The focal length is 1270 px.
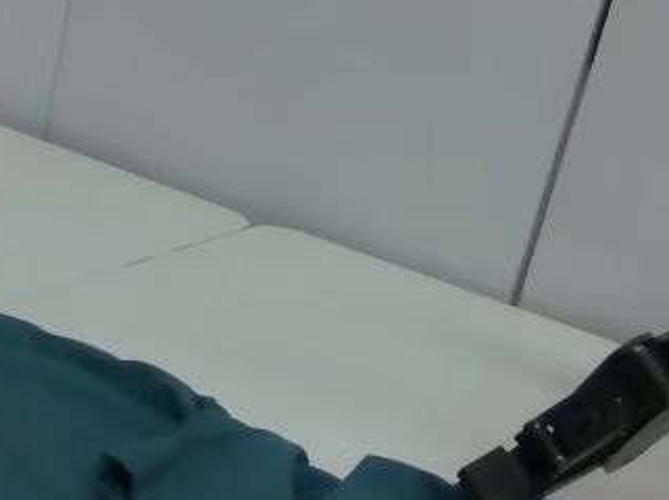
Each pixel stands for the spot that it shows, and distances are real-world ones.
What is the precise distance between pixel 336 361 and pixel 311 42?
30.1cm

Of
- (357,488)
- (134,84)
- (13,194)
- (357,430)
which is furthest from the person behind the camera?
(134,84)

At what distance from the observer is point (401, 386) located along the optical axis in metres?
0.65

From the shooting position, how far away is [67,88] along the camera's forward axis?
3.165 ft

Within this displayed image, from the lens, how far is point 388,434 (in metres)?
0.59

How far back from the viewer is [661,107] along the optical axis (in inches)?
32.26

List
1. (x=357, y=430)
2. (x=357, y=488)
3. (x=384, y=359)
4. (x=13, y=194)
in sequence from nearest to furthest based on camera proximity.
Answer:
1. (x=357, y=488)
2. (x=357, y=430)
3. (x=384, y=359)
4. (x=13, y=194)

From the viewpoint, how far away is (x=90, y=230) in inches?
30.46

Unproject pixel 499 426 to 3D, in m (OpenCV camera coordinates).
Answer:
(0.080, 0.086, 0.639)

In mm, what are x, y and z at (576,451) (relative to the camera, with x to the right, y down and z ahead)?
(89, 75, 491)

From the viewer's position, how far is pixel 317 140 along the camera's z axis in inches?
35.41

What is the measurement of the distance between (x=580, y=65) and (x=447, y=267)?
0.522 feet

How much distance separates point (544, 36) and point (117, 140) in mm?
327

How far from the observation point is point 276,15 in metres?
0.89

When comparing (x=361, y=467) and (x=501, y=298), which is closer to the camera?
(x=361, y=467)

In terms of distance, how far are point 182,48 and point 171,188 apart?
104 millimetres

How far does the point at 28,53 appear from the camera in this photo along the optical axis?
0.97 meters

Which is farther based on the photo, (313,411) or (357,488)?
(313,411)

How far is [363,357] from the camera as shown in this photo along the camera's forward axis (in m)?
0.68

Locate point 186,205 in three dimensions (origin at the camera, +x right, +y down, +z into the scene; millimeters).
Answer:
(-104, -32, 891)

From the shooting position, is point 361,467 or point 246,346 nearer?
point 361,467

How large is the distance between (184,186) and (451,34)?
22.8 centimetres

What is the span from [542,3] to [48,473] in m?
0.50
